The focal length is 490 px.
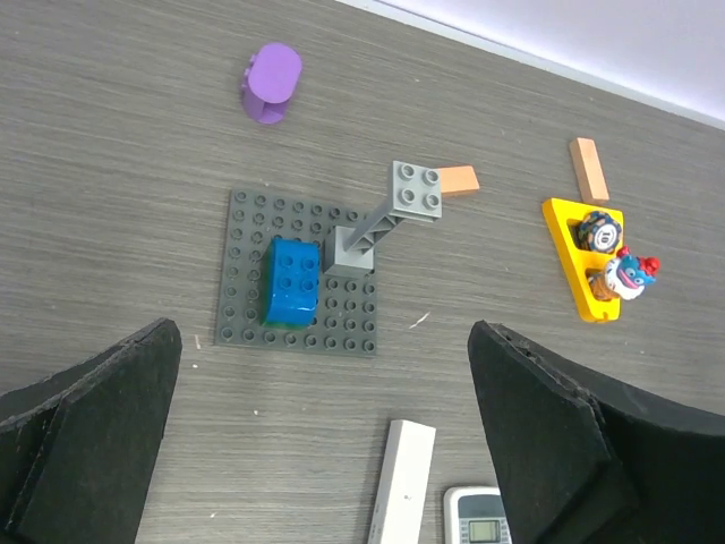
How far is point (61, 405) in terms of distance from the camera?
0.267 ft

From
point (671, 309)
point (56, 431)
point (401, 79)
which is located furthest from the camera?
point (671, 309)

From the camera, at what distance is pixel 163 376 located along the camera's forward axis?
128mm

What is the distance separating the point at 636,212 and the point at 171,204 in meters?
0.51

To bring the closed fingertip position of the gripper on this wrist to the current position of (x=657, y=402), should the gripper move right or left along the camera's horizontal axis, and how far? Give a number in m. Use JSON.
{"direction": "right", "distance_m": 0.061}

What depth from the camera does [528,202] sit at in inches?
20.44

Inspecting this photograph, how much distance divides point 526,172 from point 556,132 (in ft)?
0.27

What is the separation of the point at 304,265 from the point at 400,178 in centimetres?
10.4

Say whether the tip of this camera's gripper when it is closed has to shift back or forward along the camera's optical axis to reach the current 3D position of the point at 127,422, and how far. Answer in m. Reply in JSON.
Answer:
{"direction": "back", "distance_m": 0.044}

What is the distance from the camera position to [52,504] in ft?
0.25

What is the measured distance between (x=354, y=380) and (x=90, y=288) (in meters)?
0.21

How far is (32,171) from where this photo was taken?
350 mm

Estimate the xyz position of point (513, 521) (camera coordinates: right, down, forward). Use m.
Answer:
(0.037, 0.060, 0.119)

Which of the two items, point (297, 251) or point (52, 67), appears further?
point (52, 67)

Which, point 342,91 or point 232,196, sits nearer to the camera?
point 232,196

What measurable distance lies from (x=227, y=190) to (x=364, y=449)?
0.23 m

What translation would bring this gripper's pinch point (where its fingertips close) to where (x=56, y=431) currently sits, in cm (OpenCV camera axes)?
(-4.1, 0.7, -7.2)

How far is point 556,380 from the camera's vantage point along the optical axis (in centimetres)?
9.7

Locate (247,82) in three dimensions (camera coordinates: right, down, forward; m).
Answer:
(-0.096, -0.159, 0.405)

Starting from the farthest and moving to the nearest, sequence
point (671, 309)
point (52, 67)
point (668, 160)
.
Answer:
1. point (668, 160)
2. point (671, 309)
3. point (52, 67)

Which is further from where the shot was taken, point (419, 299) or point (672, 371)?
point (672, 371)

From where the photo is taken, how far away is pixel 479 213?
491 mm

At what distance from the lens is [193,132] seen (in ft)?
1.33

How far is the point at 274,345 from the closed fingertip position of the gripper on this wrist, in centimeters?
23.4

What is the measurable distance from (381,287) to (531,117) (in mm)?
292

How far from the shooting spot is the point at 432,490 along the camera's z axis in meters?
0.39

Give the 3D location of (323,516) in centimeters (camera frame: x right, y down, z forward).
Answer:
(-2.9, 17.8, 35.3)
